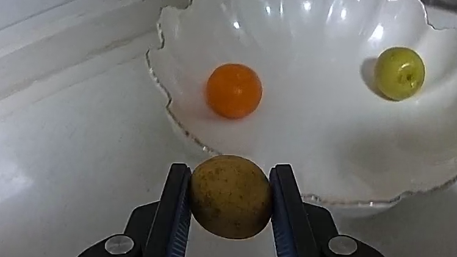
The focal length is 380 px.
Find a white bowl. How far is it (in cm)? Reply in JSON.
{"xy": [313, 35], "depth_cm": 38.2}
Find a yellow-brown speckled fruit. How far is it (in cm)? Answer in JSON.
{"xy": [229, 189], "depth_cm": 10.5}
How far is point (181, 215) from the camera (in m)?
0.09
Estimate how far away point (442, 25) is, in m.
0.45
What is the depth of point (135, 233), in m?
0.08
